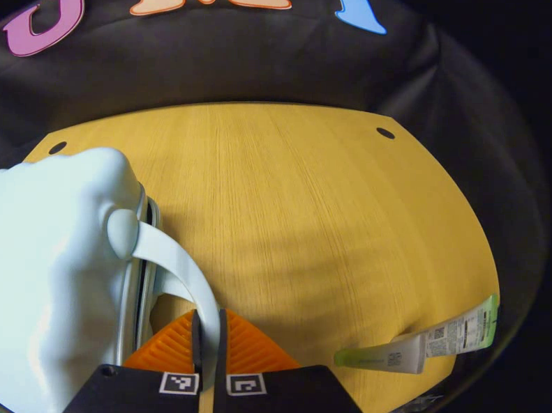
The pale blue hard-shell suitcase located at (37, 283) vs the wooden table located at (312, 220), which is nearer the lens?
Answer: the pale blue hard-shell suitcase
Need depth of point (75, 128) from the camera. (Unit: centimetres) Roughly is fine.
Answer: approximately 39 centimetres
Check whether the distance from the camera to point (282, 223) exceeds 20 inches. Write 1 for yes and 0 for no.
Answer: 0
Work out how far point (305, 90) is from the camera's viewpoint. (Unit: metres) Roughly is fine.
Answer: approximately 0.51 metres
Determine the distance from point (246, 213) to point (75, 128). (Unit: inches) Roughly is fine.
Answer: approximately 22 inches
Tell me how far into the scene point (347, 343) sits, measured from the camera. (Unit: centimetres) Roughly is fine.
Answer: approximately 19 centimetres
